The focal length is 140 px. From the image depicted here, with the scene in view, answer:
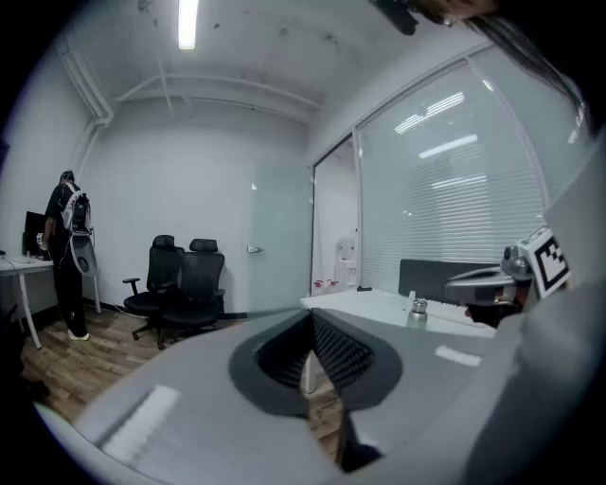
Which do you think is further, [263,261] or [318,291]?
[318,291]

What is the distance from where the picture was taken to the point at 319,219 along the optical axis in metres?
2.275

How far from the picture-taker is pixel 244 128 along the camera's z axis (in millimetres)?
1709

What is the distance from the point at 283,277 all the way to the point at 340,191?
1.756 metres

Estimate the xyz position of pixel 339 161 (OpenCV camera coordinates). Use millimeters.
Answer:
(670, -1517, 2467)

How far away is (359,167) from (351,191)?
1417mm

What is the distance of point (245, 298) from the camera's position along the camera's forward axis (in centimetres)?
172.4

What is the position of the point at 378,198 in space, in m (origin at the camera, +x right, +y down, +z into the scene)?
(0.587, -0.339, 1.032)

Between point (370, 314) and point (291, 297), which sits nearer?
point (370, 314)

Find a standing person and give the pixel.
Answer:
[67, 250]

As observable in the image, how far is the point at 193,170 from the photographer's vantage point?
145.4 cm

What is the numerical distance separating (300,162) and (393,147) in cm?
145.7

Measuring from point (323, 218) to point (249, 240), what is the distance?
120.8 centimetres

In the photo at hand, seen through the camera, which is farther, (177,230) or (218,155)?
(218,155)

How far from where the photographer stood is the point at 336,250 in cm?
239.6

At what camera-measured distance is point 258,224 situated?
70.47 inches

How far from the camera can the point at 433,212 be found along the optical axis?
663 mm

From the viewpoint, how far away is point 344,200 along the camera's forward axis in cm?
247.0
